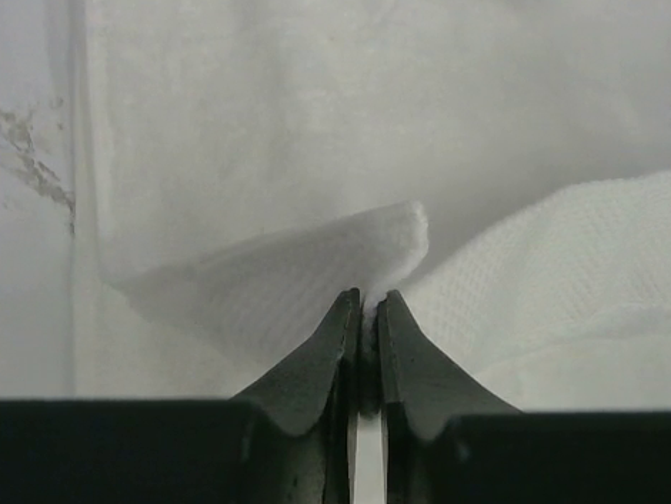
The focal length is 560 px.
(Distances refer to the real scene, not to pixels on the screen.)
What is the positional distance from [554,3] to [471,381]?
0.37 m

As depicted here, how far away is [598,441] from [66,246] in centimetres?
24.3

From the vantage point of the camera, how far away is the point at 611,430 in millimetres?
33

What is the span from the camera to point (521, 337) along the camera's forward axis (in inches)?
9.15

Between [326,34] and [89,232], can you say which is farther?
[326,34]

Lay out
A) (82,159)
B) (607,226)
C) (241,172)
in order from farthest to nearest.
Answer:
(241,172)
(82,159)
(607,226)

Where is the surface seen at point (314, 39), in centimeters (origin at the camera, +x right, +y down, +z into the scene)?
(-1.1, -11.7, 30.4)

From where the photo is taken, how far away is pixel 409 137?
307 millimetres

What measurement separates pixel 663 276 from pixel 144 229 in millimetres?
231

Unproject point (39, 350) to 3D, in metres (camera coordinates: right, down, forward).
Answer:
(-0.115, 0.038, 0.226)

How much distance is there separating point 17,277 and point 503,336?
0.20 metres

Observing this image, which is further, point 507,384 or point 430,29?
point 430,29

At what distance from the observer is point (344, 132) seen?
29.4cm

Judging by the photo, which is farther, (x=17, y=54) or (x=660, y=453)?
(x=17, y=54)

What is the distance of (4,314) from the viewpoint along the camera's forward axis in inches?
8.90

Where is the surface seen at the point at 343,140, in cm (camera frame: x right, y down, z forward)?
(0.4, -5.9, 29.3)

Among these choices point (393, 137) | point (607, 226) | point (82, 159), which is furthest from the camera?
point (393, 137)

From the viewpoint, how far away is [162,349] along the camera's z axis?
0.787 feet

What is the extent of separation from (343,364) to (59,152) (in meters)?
0.20

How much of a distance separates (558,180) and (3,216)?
289 mm

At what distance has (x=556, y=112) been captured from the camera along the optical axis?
1.142 ft

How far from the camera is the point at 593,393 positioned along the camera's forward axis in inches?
11.76

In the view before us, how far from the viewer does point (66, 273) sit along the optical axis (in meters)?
0.24
